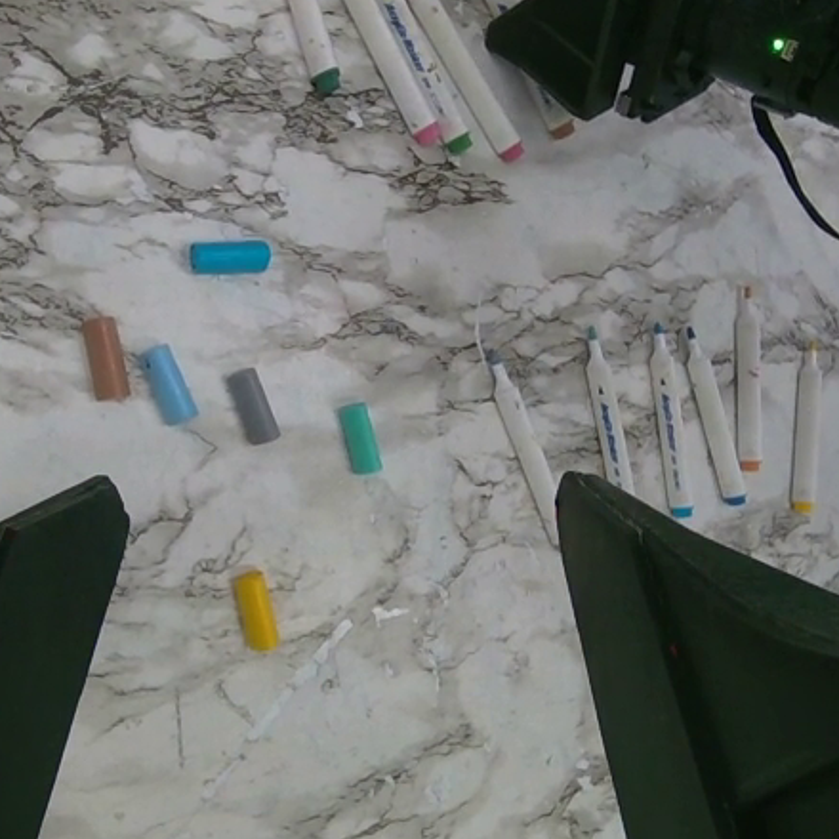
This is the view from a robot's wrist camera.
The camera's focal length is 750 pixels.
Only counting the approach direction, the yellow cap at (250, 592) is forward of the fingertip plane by 5 cm.
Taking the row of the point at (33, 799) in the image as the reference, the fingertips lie above it.
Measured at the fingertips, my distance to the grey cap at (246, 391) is 16 cm.
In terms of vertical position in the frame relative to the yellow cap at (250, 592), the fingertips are further up.
